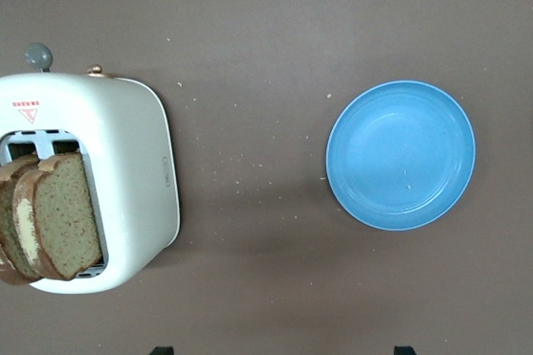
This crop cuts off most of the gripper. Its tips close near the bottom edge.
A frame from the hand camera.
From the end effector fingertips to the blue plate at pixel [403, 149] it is 398mm.
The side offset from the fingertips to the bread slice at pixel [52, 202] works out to 209mm left.
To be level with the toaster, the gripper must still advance 190mm.
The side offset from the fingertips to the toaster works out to 187mm left.
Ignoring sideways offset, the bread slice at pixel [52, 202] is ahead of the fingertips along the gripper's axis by 154mm.
